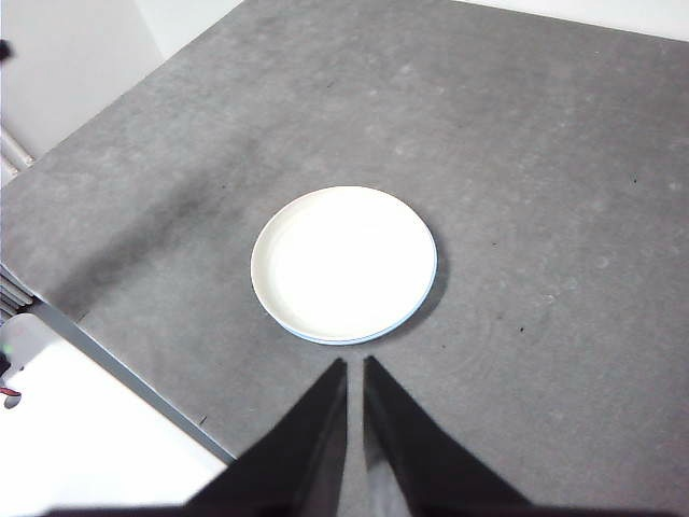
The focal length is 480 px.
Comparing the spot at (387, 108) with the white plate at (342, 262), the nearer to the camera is the white plate at (342, 262).
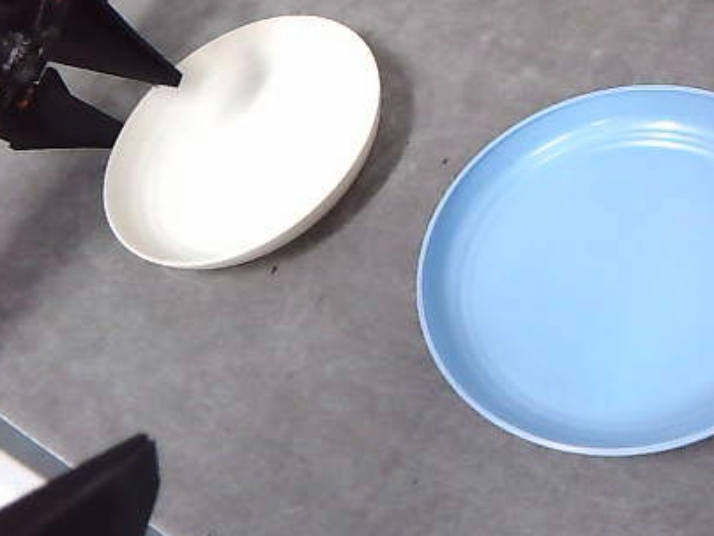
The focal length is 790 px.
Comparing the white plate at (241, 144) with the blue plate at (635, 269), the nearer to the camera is the blue plate.
